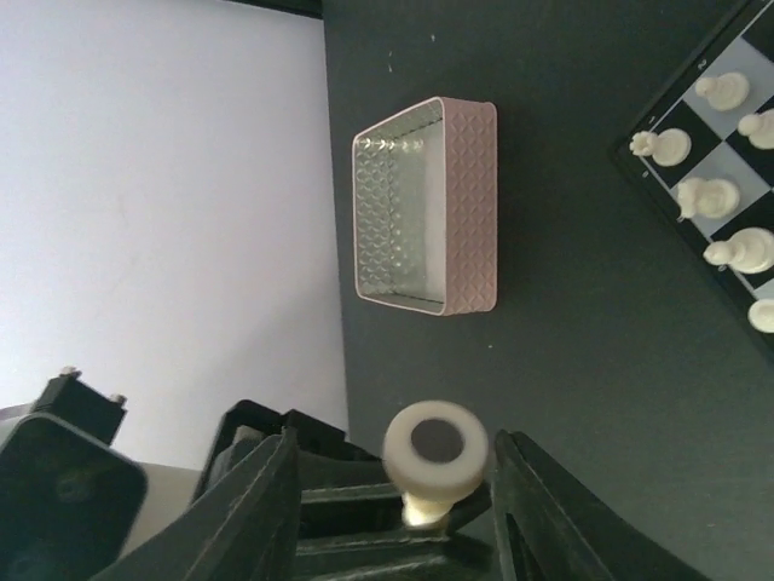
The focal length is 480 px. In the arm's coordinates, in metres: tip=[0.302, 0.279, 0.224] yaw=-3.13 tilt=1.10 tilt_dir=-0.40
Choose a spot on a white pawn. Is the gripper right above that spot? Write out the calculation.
White pawn: pixel (747, 251)
Where the gripper would land: (395, 456)
Error right in the picture: about -0.025 m (as if seen from straight overhead; perspective puts the point's pixel right of the landing spot)
Error up in the picture: about 0.041 m
Picture right, in the arm's axes = (cos(yaw), sin(yaw)) = (cos(-3.13), sin(-3.13)) = (-1.000, -0.012)
Picture up, in the arm's axes = (-sin(yaw), cos(yaw)) = (0.012, -1.000)
Move = error right * picture right + error up * picture up = -0.025 * (-1.000, -0.012) + 0.041 * (0.012, -1.000) = (0.025, -0.041) m
New position = tip + move = (0.302, 0.279) + (0.025, -0.041) = (0.327, 0.238) m
Length of the move = sqrt(0.025^2 + (-0.041)^2) = 0.048 m
Lined up (within 0.02 m)? 0.048 >= 0.02, so no
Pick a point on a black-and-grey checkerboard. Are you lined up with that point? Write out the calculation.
Black-and-grey checkerboard: pixel (740, 47)
Where the gripper would land: (395, 456)
Error right in the picture: about -0.037 m (as if seen from straight overhead; perspective puts the point's pixel right of the landing spot)
Error up in the picture: about 0.131 m
Picture right, in the arm's axes = (cos(yaw), sin(yaw)) = (cos(-3.13), sin(-3.13)) = (-1.000, -0.012)
Picture up, in the arm's axes = (-sin(yaw), cos(yaw)) = (0.012, -1.000)
Move = error right * picture right + error up * picture up = -0.037 * (-1.000, -0.012) + 0.131 * (0.012, -1.000) = (0.039, -0.131) m
New position = tip + move = (0.302, 0.279) + (0.039, -0.131) = (0.341, 0.148) m
Length of the move = sqrt(0.039^2 + (-0.131)^2) = 0.137 m
Lined up (within 0.02 m)? 0.137 >= 0.02, so no
